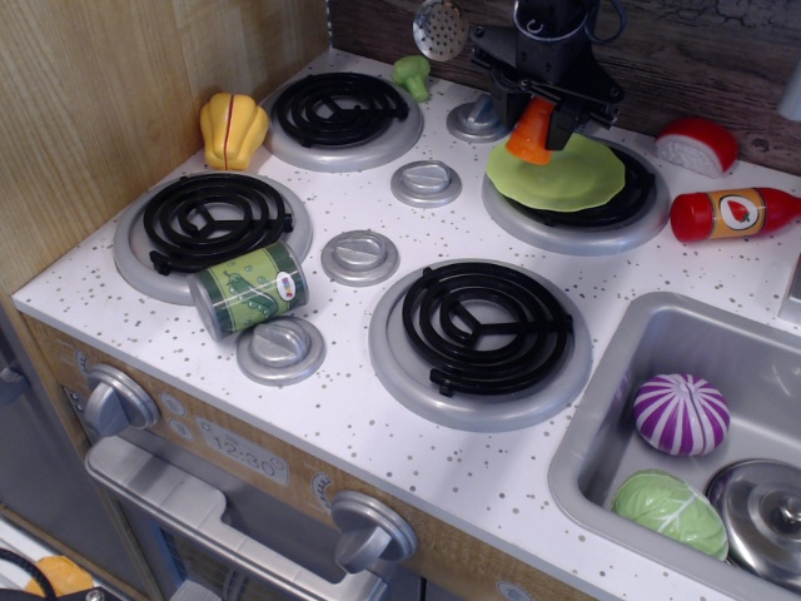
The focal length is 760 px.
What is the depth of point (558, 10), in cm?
39.4
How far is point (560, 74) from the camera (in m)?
0.445
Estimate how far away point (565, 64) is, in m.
0.442
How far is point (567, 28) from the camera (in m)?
0.409
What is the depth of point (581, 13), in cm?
40.2
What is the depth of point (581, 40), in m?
0.446
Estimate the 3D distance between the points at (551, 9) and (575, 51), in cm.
5.6
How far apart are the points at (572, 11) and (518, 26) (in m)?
0.031
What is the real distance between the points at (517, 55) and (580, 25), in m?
0.057
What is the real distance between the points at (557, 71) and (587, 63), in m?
0.028
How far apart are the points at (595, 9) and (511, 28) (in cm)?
7.9
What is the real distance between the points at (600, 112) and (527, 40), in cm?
7.6
